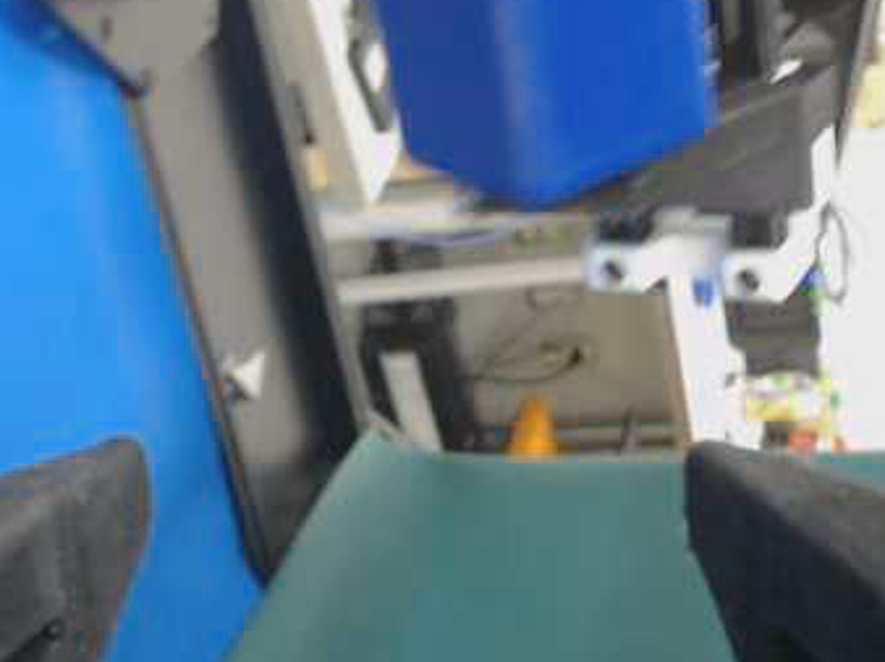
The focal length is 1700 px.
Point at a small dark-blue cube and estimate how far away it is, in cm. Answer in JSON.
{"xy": [548, 32], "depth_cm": 24.4}
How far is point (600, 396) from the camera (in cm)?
352.6
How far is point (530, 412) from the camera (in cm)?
343.7
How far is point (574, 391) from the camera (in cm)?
354.0
